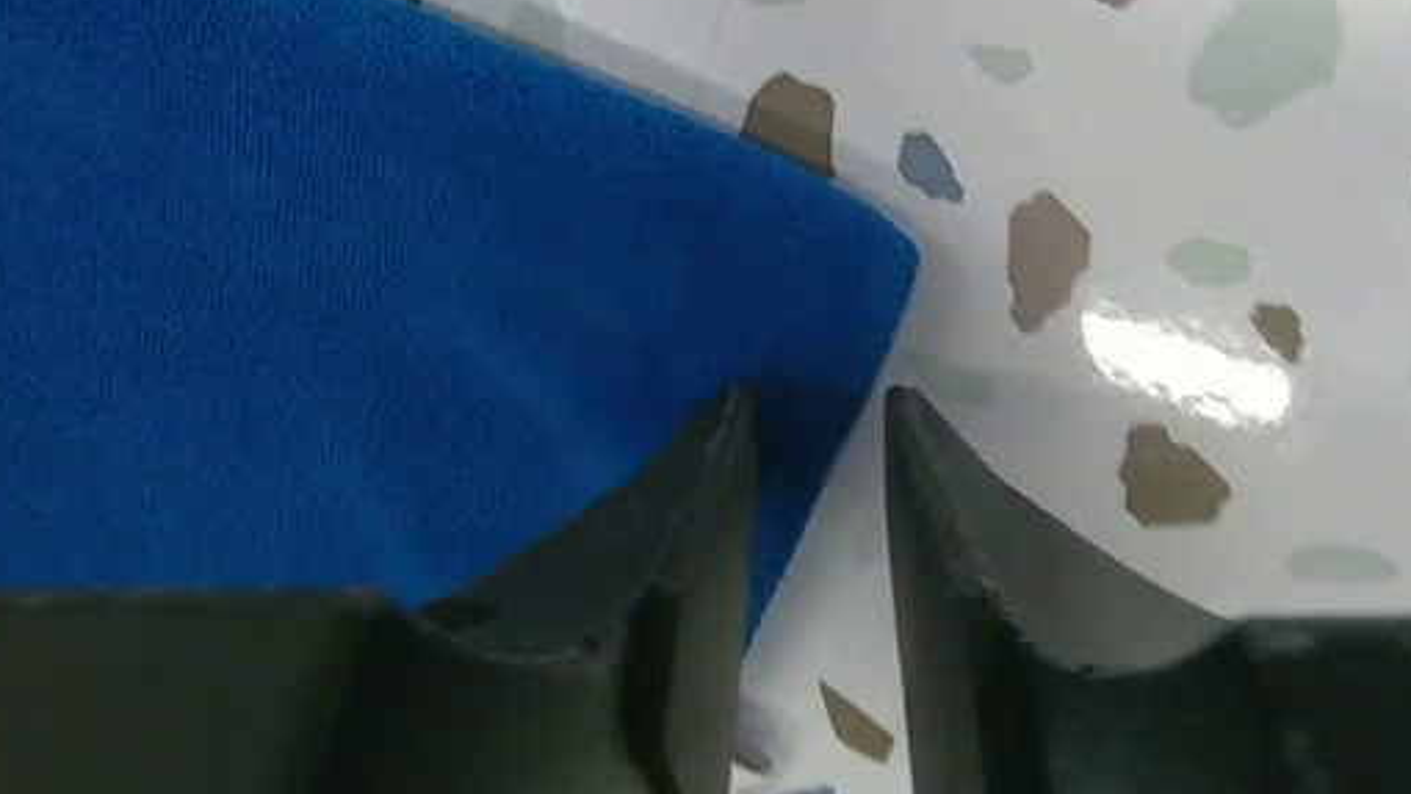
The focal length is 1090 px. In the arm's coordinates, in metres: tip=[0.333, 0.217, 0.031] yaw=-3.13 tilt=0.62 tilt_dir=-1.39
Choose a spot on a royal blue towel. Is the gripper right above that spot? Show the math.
Royal blue towel: pixel (316, 286)
Where the gripper would land: (826, 386)
Offset right in the image ~ -0.077 m
Offset up in the image ~ 0.013 m
Image right, in the arm's axes = (cos(yaw), sin(yaw)) = (cos(-3.13), sin(-3.13)) = (-1.000, -0.012)
Image up, in the arm's axes = (-sin(yaw), cos(yaw)) = (0.012, -1.000)
Move = offset right * image right + offset up * image up = -0.077 * (-1.000, -0.012) + 0.013 * (0.012, -1.000) = (0.077, -0.012) m
Target = tip + move = (0.333, 0.217) + (0.077, -0.012) = (0.410, 0.205) m
Distance to move = sqrt(0.077**2 + (-0.012)**2) = 0.078 m
Lined up (within 0.02 m)? 0.078 >= 0.02, so no
